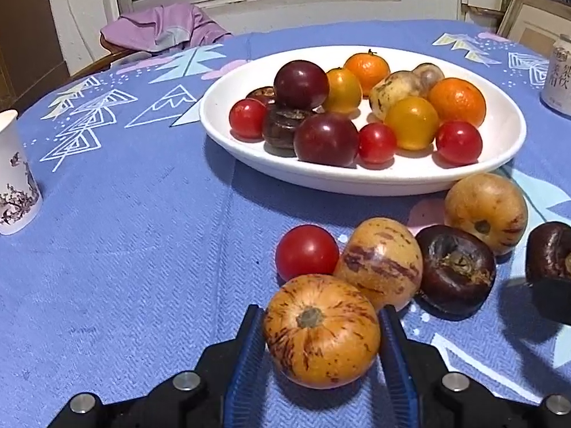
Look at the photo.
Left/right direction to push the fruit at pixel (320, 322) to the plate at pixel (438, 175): right.
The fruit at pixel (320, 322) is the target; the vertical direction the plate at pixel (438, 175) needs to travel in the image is down.
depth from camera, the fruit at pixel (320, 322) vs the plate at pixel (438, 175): closer
